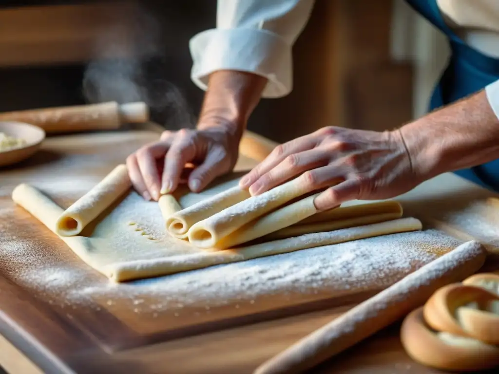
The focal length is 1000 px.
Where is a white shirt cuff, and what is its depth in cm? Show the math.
Position in the image: (243, 57)
Endpoints: (189, 46), (292, 66)
Size in pixels = √((292 − 189)² + (66 − 46)²) = 105 px
Physical size ≈ 15.0 cm
Depth = focal length × physical size / size in pixels = 1000 × 15.0 / 105 = 142.9 cm
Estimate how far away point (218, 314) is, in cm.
98.5
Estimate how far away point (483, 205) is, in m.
1.245
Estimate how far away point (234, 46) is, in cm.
141.8
